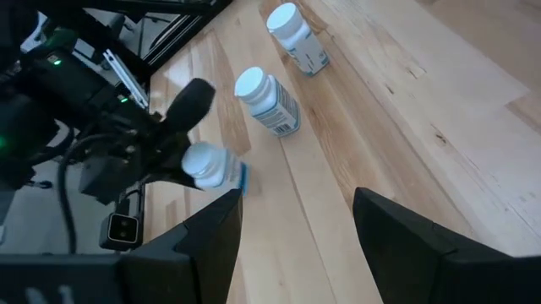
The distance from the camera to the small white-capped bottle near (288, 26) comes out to 31.5 centimeters.
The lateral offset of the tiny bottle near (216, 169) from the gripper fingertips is 7.2 centimeters to the left.
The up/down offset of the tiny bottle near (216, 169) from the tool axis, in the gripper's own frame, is 6.4 centimeters down.
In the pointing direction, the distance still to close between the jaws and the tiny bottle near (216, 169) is 17.9 centimeters.
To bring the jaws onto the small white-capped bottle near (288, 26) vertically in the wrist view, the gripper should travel 8.4 centimeters up.
